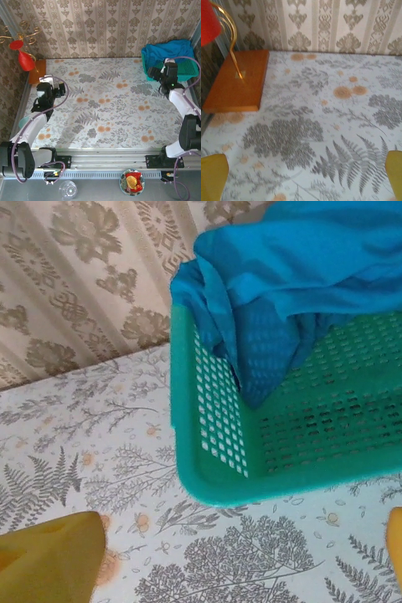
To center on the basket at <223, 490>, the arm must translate left.
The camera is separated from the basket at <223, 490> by 20 centimeters.
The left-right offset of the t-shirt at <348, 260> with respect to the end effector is 9 centimeters right.
